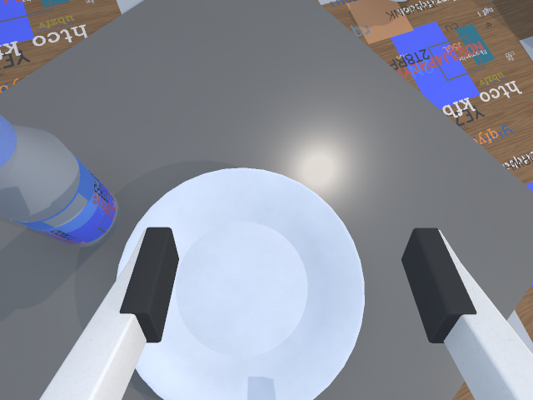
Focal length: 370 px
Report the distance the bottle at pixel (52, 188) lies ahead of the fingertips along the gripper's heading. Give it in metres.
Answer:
0.051 m
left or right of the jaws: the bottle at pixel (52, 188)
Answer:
left
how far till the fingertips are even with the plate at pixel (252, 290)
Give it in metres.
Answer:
0.073 m
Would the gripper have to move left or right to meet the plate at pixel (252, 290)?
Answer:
left
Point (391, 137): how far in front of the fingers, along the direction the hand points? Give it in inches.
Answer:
8.0 in
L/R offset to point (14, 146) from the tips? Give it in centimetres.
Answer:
12.3 cm left
